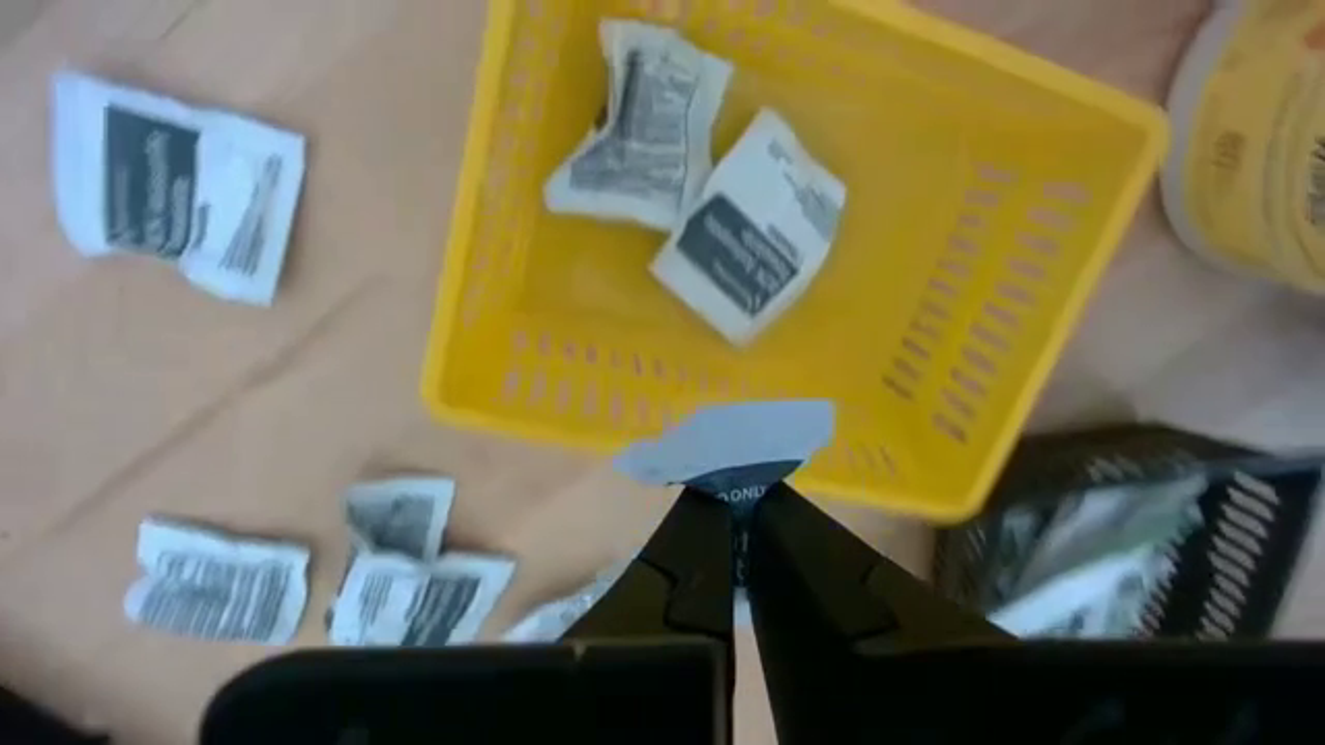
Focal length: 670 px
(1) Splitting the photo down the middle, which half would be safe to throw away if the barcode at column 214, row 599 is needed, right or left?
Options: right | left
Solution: right
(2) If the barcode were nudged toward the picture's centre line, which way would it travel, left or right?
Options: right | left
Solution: right
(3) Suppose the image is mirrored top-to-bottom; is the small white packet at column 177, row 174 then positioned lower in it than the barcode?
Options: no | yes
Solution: yes
